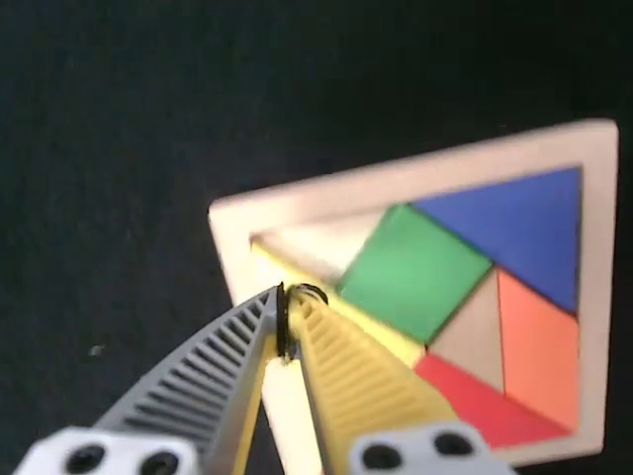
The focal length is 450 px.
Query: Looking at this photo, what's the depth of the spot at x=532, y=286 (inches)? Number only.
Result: 5.4
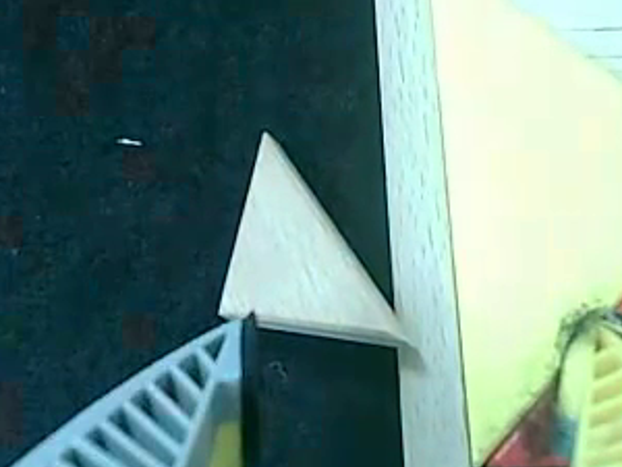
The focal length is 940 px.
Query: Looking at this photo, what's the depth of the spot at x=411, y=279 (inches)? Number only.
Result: 6.3
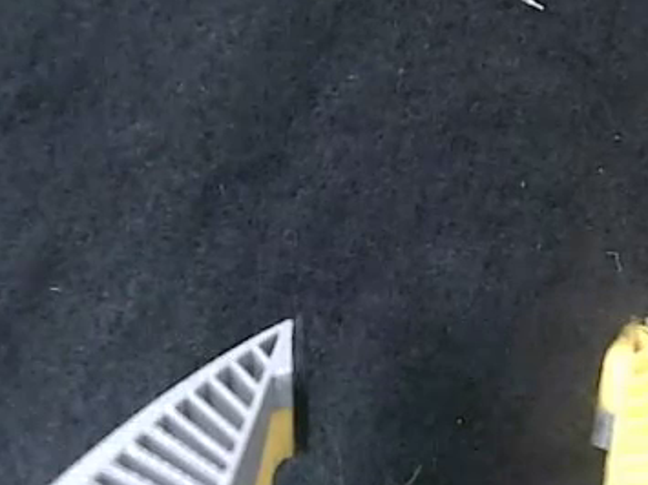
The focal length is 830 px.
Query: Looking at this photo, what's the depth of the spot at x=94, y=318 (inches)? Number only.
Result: 6.1
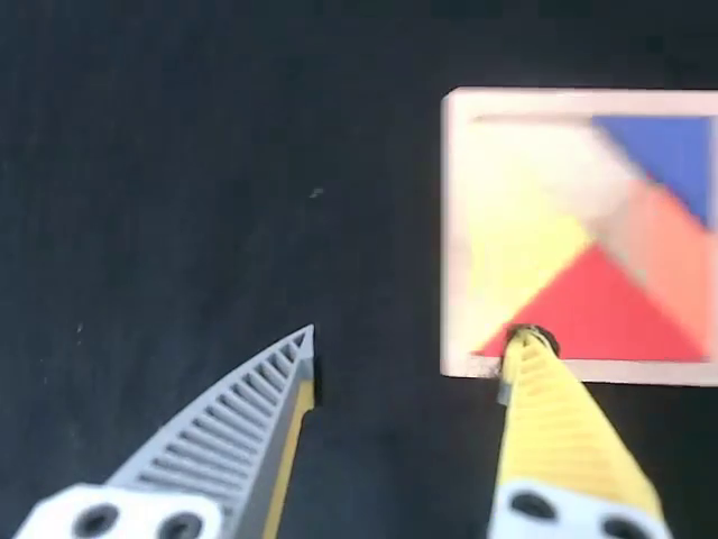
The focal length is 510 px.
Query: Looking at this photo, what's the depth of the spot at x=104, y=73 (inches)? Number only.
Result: 8.6
